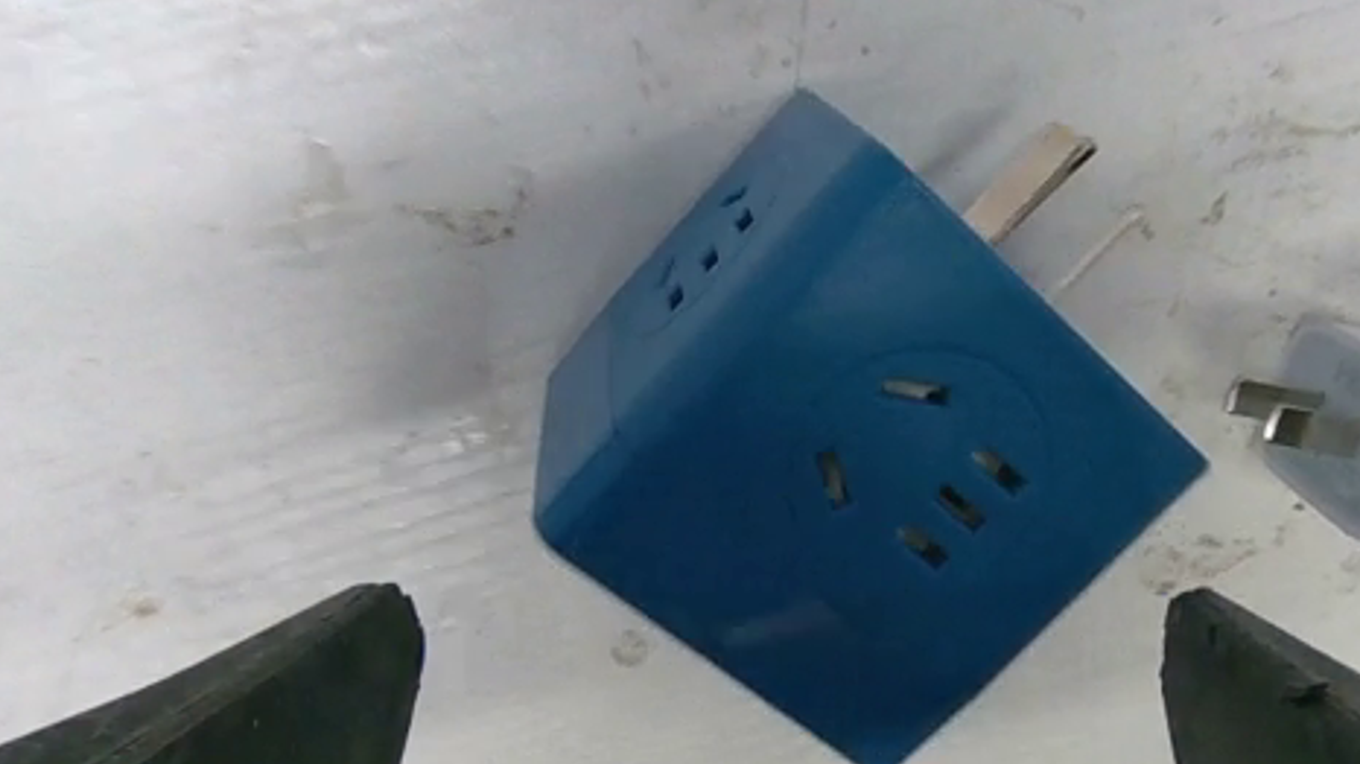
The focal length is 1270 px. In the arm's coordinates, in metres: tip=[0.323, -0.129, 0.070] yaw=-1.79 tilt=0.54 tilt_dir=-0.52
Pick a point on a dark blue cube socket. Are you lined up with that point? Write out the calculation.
Dark blue cube socket: pixel (865, 468)
Spot straight below the gripper: (784, 610)
Gap right in the picture ≈ 0.009 m
Gap up in the picture ≈ 0.017 m
Picture right, in the arm's axes = (cos(yaw), sin(yaw)) = (cos(-1.79), sin(-1.79)) = (-0.217, -0.976)
Picture up, in the arm's axes = (-sin(yaw), cos(yaw)) = (0.976, -0.217)
Move = gap right · picture right + gap up · picture up = 0.009 · (-0.217, -0.976) + 0.017 · (0.976, -0.217) = (0.015, -0.012) m
Goal = tip + move = (0.323, -0.129) + (0.015, -0.012) = (0.338, -0.141) m
Distance to move = √(0.015² + (-0.012)²) = 0.019 m
Lined up (within 0.02 m)? 0.019 < 0.02, so yes
